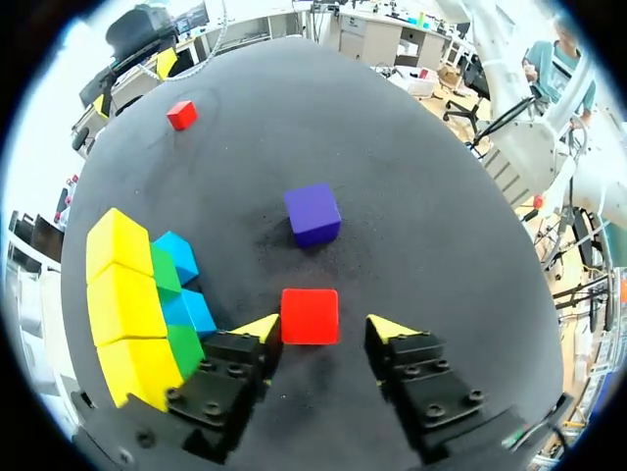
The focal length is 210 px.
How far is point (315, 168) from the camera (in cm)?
17.7
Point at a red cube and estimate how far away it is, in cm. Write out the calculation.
Location: (311, 314)
Endpoints: (280, 316), (339, 316)
Size in pixels = 339 - 280 = 59 px
Real size ~ 3.1 cm
Distance = focal length * real size / size in pixels = 210 * 3.1 / 59 = 11.0 cm
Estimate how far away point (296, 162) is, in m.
0.180
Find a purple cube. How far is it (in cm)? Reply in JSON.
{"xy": [313, 215], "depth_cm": 12.5}
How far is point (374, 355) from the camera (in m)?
0.087
